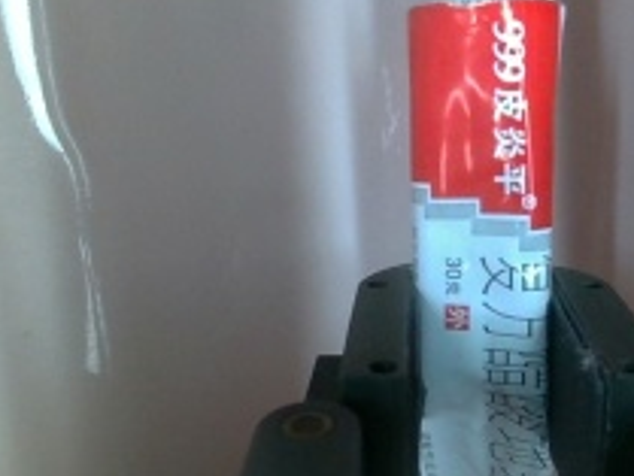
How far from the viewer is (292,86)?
126 mm

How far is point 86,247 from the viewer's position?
0.439ft

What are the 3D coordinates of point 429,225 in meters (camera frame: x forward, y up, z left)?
(0.088, 0.002, -0.015)

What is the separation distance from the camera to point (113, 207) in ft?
0.434

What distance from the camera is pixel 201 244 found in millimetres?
133

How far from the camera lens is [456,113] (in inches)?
3.34

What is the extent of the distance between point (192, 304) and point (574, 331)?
0.260 feet

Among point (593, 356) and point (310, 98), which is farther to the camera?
point (310, 98)

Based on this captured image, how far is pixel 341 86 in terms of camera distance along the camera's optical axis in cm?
12.6

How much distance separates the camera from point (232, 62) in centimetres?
12.6

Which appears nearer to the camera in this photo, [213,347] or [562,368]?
[562,368]

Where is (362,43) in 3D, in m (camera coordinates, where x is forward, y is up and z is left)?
(0.124, 0.036, -0.009)

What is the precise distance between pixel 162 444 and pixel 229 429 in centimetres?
1.4

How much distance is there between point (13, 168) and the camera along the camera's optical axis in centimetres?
13.1

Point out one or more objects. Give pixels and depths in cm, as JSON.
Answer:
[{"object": "red-and-white ointment tube", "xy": [483, 222], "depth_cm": 8.5}]

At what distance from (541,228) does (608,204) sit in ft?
0.188
